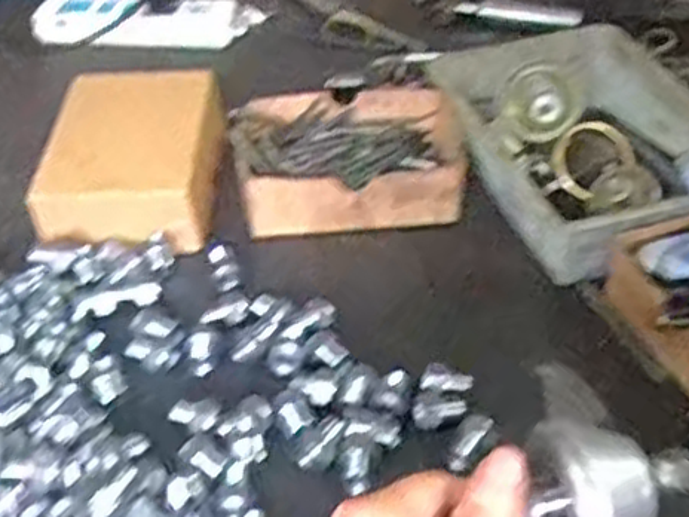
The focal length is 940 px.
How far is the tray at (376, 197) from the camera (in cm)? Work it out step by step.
Edge pixels: (235, 170), (464, 153)
Physical size ≈ 18.1 cm
Size in pixels = √((464 − 235)² + (170 − 153)²) = 230 px
Distance = focal length × physical size ÷ size in pixels = 940 × 18.1 ÷ 230 = 74.0 cm
